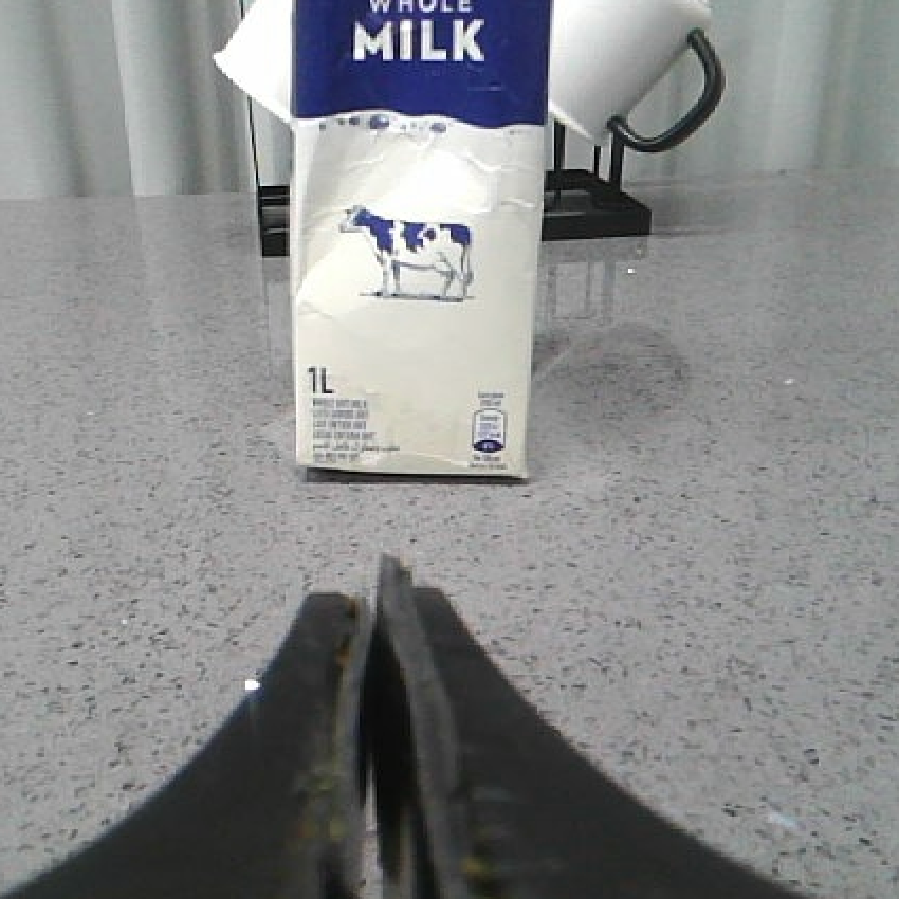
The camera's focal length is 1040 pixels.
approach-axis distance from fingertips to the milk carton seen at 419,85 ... 20.0 centimetres
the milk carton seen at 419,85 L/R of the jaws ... right
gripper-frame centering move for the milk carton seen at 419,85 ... right: 1.7 centimetres and up: 5.8 centimetres
